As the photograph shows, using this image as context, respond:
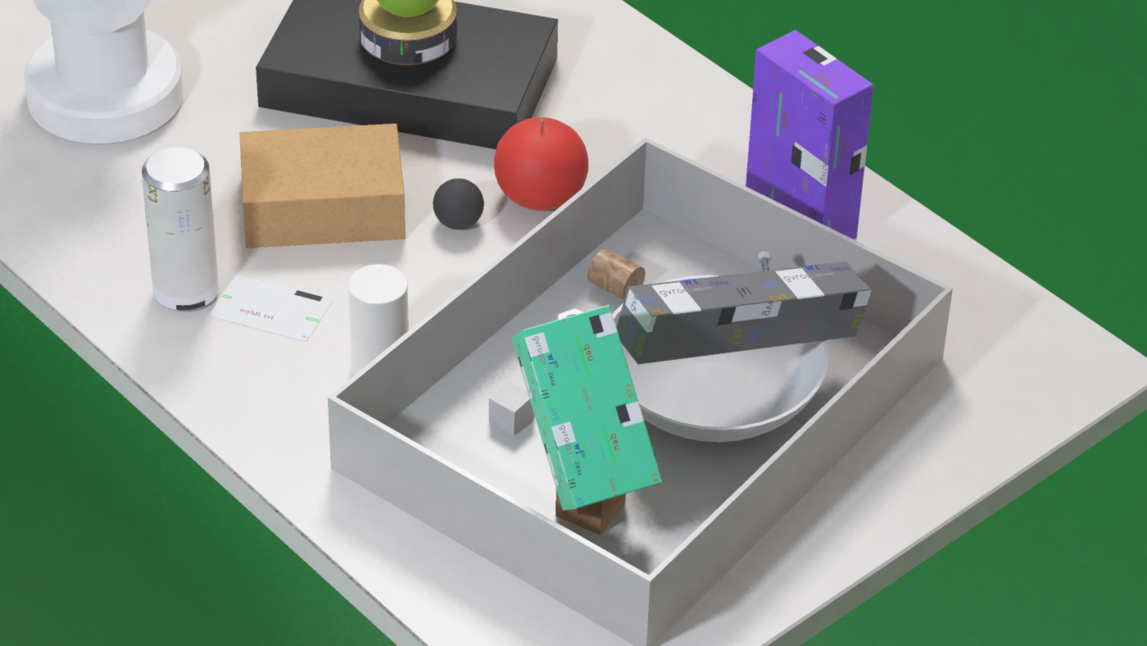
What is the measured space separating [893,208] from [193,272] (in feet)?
1.950

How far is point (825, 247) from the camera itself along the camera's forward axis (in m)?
2.423

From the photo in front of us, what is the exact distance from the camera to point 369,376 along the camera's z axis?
228.5cm

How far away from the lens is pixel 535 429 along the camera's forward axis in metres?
2.338

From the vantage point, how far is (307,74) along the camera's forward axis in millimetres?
2596

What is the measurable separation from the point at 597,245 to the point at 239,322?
305mm

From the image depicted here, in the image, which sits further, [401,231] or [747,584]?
[401,231]

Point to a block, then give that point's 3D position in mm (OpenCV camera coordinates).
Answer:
(510, 408), at (-48, 66, 2318)

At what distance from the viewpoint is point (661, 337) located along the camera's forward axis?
2255mm

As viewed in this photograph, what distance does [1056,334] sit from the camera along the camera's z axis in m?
2.436

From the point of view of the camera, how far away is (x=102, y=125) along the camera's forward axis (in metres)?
2.572

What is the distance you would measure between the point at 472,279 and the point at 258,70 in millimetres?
364

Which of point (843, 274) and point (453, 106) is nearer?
point (843, 274)

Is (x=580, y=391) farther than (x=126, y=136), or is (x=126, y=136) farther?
(x=126, y=136)

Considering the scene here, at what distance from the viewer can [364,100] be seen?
259.7cm

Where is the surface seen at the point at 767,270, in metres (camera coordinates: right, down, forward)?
(0.154, -0.042, 2.396)

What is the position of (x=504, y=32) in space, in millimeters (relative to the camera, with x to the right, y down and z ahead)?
(-61, -255, 2647)

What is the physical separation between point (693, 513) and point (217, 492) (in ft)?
4.163
